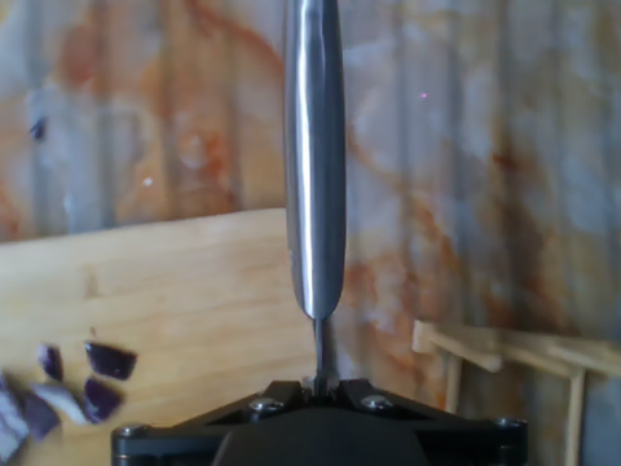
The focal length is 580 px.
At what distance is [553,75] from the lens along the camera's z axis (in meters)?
0.428

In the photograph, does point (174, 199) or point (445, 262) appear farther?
point (445, 262)

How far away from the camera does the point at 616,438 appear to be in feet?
1.428

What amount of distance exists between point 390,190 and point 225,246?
12.2 cm

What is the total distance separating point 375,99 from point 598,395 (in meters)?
0.275

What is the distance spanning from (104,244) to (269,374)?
0.432 feet

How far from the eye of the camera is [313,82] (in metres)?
0.148

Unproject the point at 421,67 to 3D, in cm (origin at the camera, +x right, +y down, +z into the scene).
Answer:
(7.9, -11.7, 41.3)

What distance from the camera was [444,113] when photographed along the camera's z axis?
41.6cm

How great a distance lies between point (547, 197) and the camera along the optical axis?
0.427m

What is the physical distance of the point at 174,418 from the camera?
1.209 ft

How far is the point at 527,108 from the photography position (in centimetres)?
42.5

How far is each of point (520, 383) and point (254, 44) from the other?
0.306 meters

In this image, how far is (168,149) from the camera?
15.21 inches

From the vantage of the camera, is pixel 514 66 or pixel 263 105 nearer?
pixel 263 105

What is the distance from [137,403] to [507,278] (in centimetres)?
26.6

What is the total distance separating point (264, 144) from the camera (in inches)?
15.60

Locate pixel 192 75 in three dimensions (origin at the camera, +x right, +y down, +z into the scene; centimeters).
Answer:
(-7.8, -10.4, 38.9)

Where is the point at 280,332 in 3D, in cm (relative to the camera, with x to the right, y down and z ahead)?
(-2.0, 6.4, 37.9)

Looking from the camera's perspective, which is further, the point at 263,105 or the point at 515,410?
the point at 515,410

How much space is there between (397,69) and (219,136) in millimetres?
134
